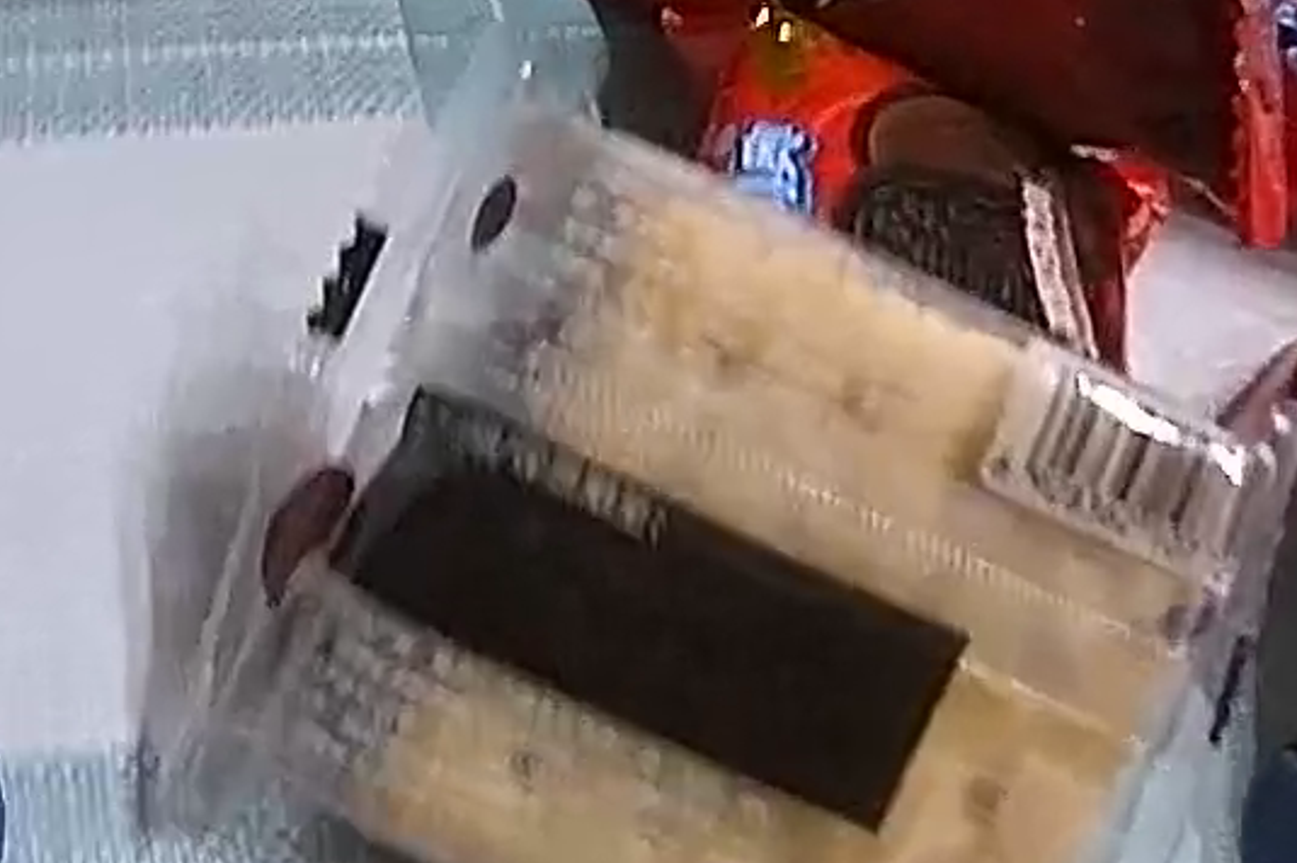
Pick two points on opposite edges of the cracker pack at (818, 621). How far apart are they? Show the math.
Actual size ≈ 8.6 cm
Edge pixels: (269, 427), (1183, 751)
Size in the image = √((1183 − 269)² + (751 − 427)²) = 970 px
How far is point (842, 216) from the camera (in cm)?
14.8
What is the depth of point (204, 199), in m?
0.17
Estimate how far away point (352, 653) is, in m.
0.12
